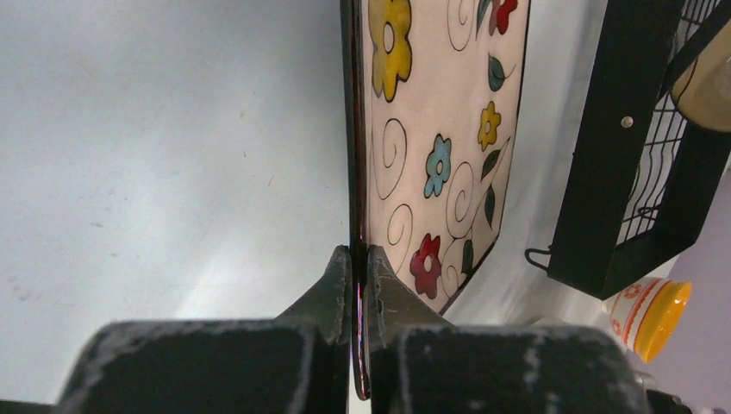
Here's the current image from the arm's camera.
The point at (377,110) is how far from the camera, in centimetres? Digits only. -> 13.7
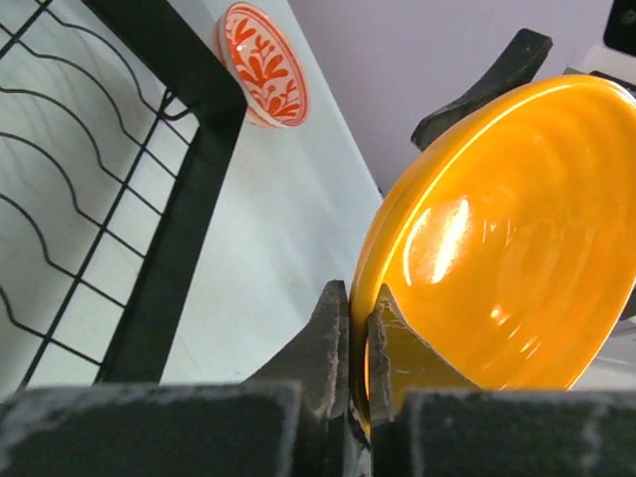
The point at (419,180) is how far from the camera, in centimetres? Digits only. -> 11.0
